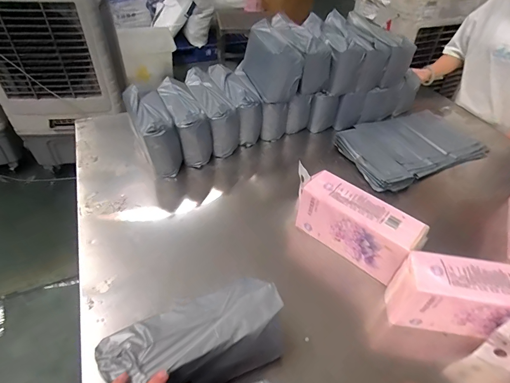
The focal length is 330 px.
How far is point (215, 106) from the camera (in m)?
0.954
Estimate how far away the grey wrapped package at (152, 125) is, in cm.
89.9
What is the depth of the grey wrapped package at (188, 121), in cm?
94.7
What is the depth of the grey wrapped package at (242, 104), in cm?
104.2
